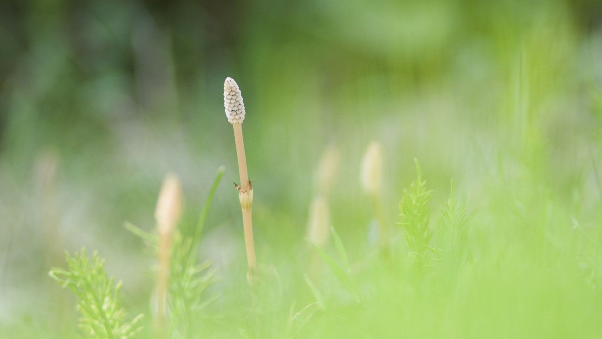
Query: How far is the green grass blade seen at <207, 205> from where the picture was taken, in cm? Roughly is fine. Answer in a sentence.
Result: The green grass blade seen at <207, 205> is at a depth of 52 centimetres.
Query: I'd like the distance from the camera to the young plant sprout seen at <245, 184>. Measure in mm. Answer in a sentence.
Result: The estimated depth of the young plant sprout seen at <245, 184> from the camera is 456 millimetres.
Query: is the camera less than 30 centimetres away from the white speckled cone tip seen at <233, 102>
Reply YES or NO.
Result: NO.
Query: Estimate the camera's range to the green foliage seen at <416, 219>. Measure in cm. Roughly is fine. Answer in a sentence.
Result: The green foliage seen at <416, 219> lies at roughly 47 centimetres from the camera.
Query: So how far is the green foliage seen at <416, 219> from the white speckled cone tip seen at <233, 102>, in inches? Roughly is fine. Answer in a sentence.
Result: The real-world distance between the green foliage seen at <416, 219> and the white speckled cone tip seen at <233, 102> is approximately 5 inches.
